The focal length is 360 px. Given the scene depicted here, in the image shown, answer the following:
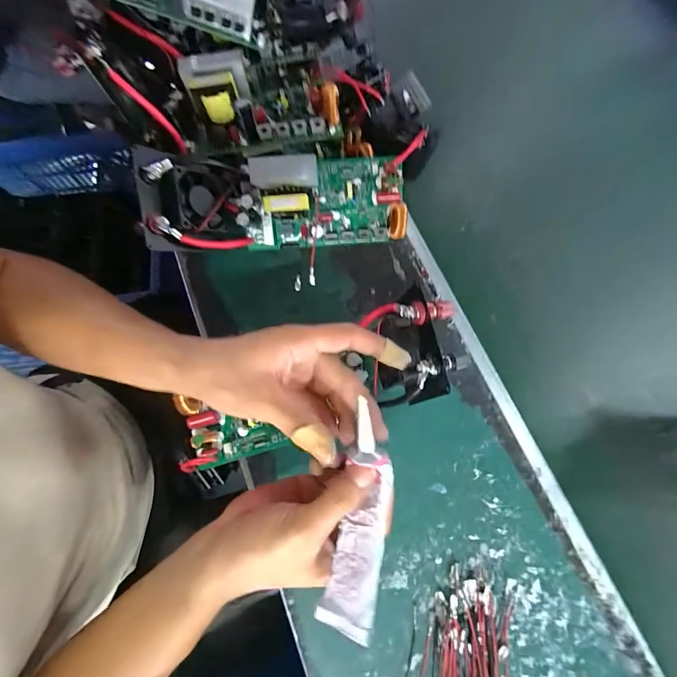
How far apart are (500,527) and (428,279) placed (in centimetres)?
27.2

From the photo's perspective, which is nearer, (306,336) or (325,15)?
(306,336)

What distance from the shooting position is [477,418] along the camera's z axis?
38.3 centimetres

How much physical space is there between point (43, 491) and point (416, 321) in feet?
1.052

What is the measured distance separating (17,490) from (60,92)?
1.019 metres

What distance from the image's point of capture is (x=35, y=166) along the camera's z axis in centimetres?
96.9

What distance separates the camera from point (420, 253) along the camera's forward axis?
0.453 metres

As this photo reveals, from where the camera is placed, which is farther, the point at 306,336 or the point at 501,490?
the point at 501,490

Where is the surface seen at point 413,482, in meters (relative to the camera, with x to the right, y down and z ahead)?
(0.075, 0.145, 0.364)

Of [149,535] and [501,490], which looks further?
[149,535]

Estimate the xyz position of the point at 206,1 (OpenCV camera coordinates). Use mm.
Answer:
(-139, -356, 383)

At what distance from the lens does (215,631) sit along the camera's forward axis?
82.3 centimetres

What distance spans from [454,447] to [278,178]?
341 mm

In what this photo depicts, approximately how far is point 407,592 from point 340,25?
584 mm

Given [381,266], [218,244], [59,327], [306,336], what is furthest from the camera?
[381,266]

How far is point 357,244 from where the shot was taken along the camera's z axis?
0.448 meters

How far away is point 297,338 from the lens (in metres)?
0.248

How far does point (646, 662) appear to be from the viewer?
1.050 ft

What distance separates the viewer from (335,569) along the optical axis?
23.0cm

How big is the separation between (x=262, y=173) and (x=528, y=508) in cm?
43.6

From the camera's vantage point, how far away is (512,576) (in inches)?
13.28

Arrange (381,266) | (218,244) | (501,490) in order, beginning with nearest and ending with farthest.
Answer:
1. (501,490)
2. (218,244)
3. (381,266)

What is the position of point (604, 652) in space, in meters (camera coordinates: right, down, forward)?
(0.235, 0.277, 0.320)
